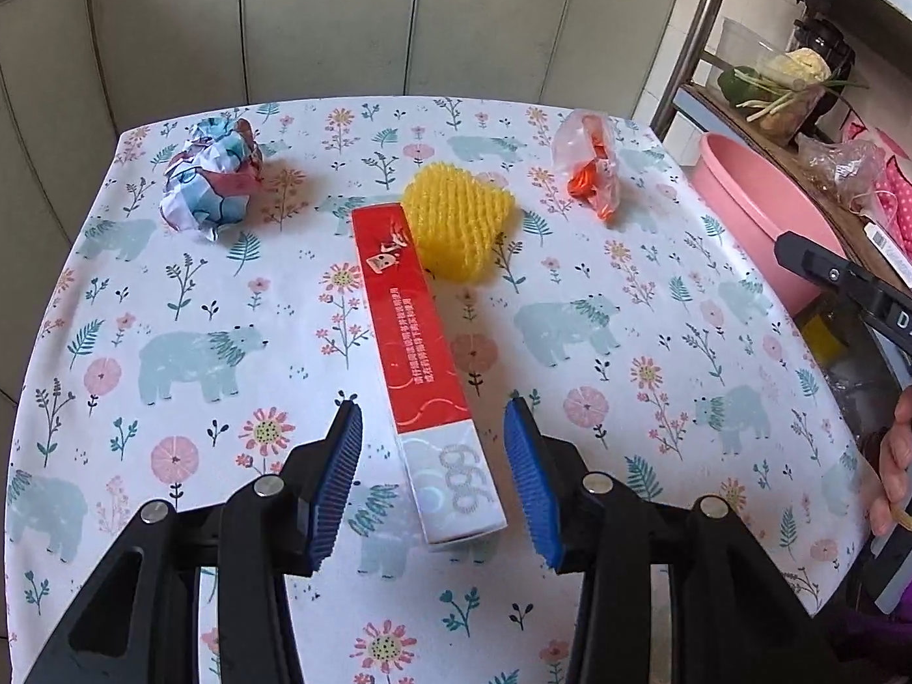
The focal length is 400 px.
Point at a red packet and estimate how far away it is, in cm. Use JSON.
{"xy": [451, 482], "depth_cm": 10.6}
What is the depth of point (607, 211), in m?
0.249
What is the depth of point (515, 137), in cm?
31.5
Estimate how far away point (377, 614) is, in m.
0.108
